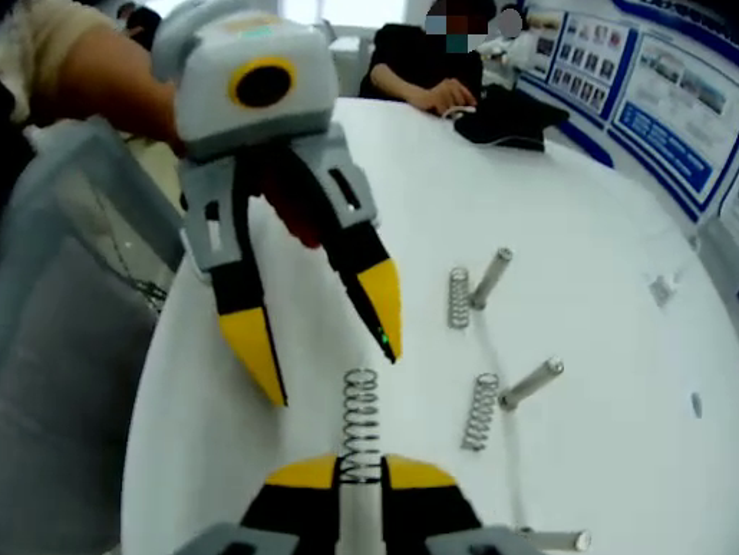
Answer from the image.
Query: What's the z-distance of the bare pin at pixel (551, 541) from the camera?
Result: 9.0 cm
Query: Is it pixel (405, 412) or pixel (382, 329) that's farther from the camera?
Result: pixel (405, 412)
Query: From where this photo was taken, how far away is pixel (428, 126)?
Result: 50.2 cm
